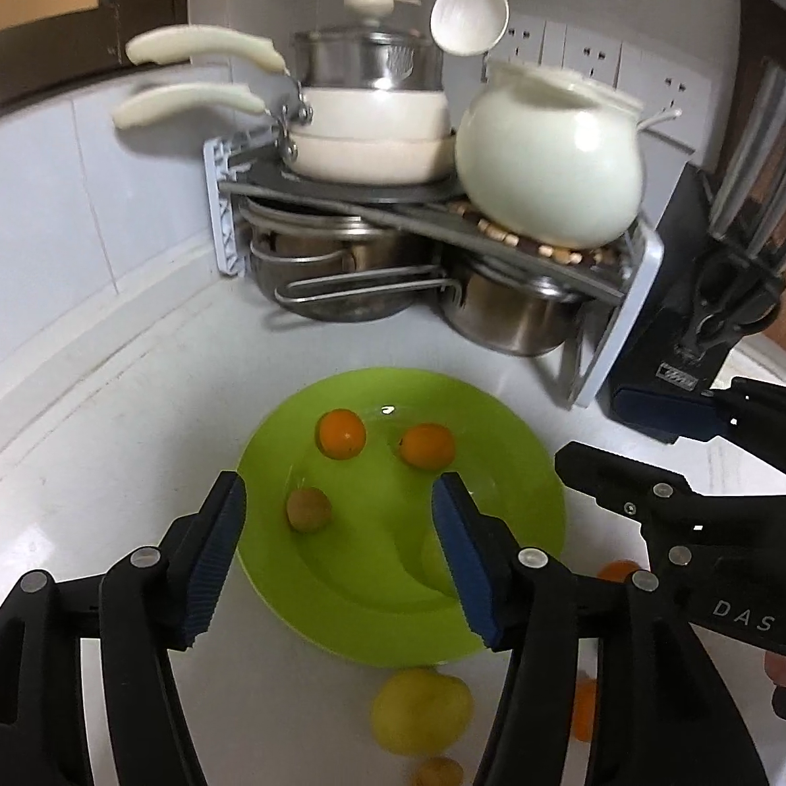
Compared with the brownish small fruit located at (307,510), does the black knife block located at (669,341) have more room between it and the photo's bottom edge? yes
If the photo were rotated 180 degrees, would the black knife block located at (669,341) be to the right or left of the brownish small fruit located at (307,510)? left
